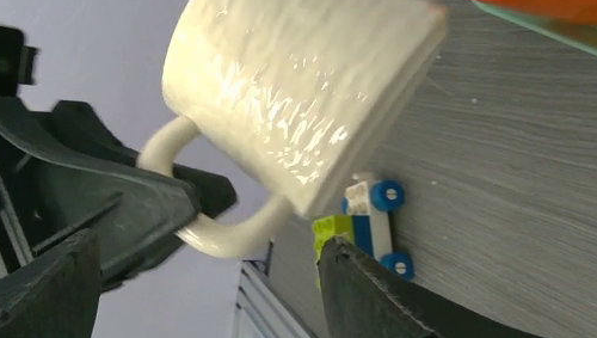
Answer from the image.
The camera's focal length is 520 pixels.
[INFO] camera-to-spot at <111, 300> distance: 70.9cm
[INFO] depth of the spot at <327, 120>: 17.1cm
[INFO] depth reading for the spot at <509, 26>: 38.3cm
